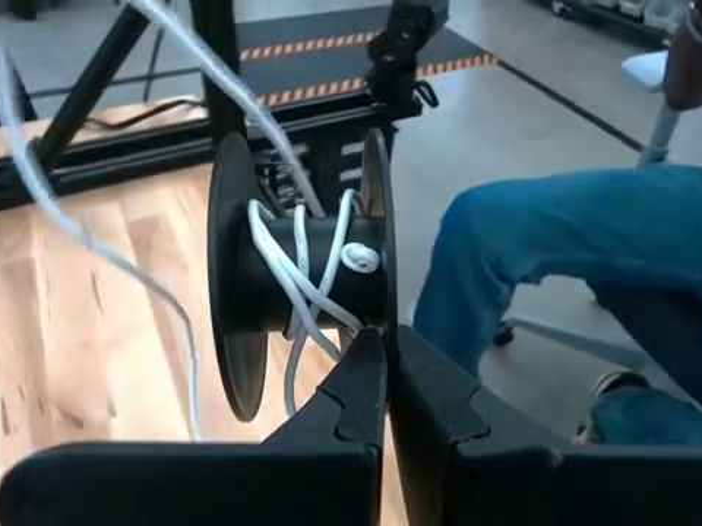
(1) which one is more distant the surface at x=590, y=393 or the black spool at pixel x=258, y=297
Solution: surface at x=590, y=393
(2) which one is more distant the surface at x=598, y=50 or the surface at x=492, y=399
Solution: surface at x=598, y=50
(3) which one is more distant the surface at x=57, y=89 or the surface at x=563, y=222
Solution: surface at x=57, y=89
